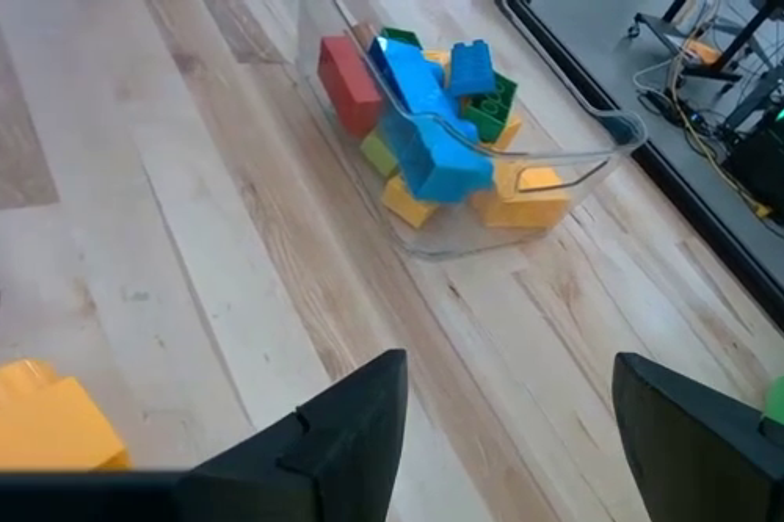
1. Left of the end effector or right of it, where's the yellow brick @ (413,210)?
Left
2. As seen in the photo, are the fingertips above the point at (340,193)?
No
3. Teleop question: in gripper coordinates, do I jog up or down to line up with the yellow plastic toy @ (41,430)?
Down
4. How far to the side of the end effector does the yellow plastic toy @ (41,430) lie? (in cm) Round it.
Left 16 centimeters
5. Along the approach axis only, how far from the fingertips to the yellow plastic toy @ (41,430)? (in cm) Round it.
Approx. 6 centimeters
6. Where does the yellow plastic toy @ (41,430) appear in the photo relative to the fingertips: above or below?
Below
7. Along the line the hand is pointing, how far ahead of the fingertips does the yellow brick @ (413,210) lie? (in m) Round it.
Approx. 0.25 meters
